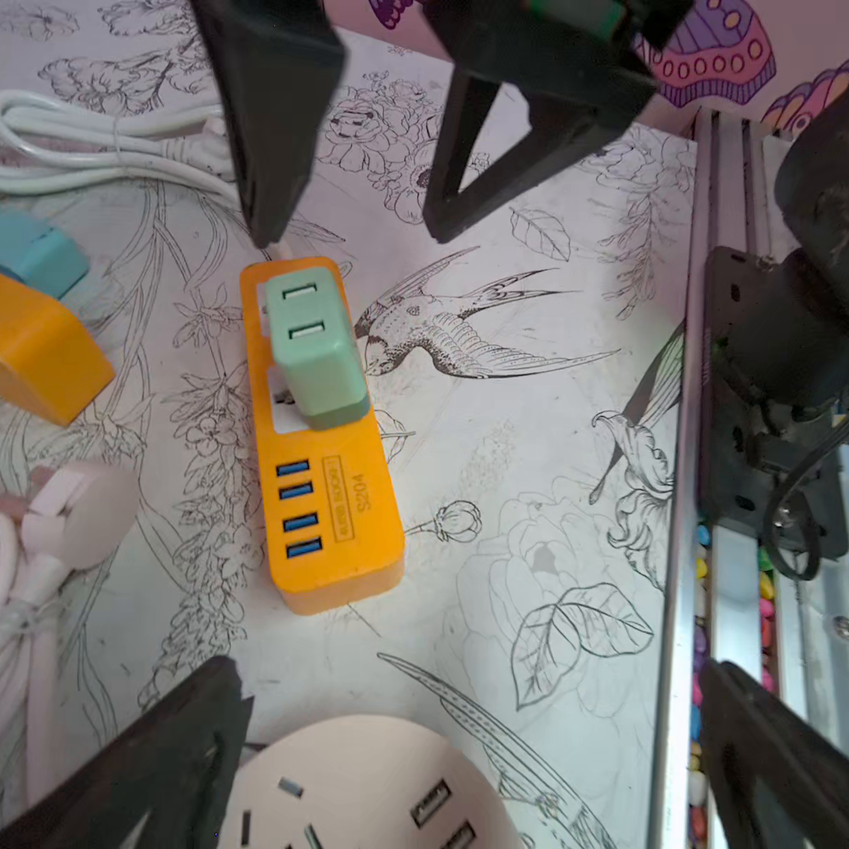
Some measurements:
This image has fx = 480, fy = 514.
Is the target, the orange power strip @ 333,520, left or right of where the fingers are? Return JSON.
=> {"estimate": "left"}
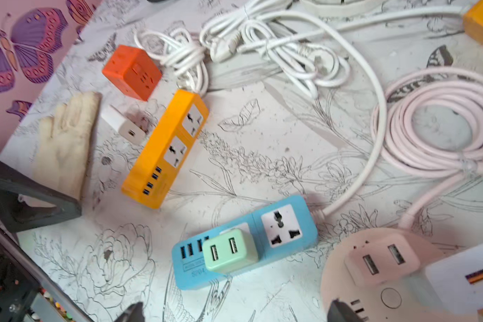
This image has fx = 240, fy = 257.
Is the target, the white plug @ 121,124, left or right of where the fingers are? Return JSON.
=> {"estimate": "left"}
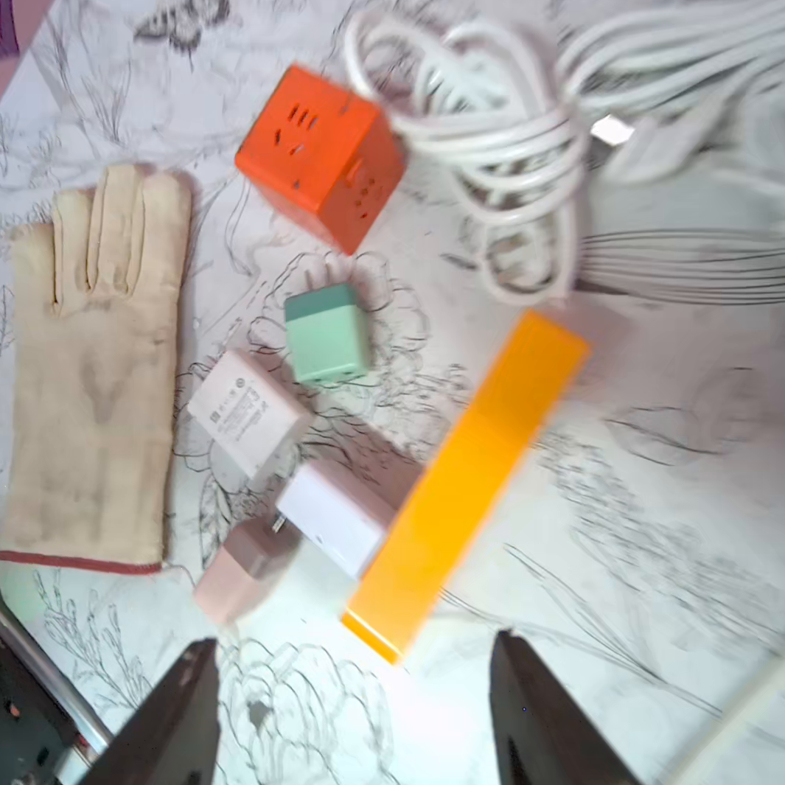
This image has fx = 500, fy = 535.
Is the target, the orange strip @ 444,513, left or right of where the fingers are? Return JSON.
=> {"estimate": "right"}
